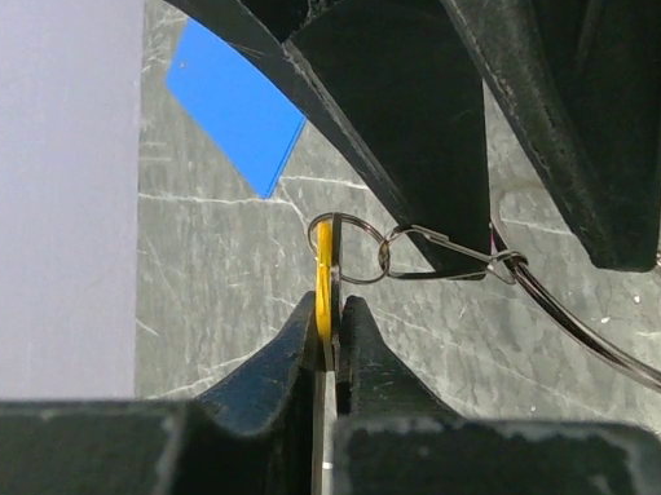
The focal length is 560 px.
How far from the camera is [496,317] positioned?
0.29m

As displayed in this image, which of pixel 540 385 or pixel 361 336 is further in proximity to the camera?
pixel 540 385

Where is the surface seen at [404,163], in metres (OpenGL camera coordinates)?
(0.016, 0.018, -0.122)

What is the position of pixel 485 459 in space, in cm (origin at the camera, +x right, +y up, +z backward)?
(0.9, -1.2, -3.2)

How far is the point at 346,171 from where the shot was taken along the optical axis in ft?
1.30

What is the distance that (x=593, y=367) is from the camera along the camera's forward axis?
253mm

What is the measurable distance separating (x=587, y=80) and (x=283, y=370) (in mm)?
67

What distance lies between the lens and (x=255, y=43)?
120mm

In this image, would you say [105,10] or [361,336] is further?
[105,10]

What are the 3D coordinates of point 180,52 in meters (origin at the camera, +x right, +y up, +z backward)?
(-0.154, 0.202, -0.583)

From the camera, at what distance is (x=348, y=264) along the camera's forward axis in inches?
15.21

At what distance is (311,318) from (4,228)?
0.58 meters

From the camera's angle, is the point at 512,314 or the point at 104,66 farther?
the point at 104,66

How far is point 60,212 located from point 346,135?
590 millimetres

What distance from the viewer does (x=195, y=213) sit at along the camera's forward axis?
566mm

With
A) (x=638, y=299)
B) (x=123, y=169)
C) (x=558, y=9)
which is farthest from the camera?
(x=123, y=169)

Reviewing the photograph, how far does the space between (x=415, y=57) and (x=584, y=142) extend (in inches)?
2.04

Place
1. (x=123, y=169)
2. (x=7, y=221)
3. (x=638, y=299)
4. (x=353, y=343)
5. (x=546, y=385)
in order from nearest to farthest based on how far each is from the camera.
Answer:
(x=353, y=343), (x=638, y=299), (x=546, y=385), (x=7, y=221), (x=123, y=169)

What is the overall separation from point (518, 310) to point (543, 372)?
3.3cm

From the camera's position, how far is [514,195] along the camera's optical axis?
29.2 cm

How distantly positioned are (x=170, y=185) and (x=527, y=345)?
451 mm

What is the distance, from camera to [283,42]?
0.12 m

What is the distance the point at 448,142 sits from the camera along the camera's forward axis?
126mm
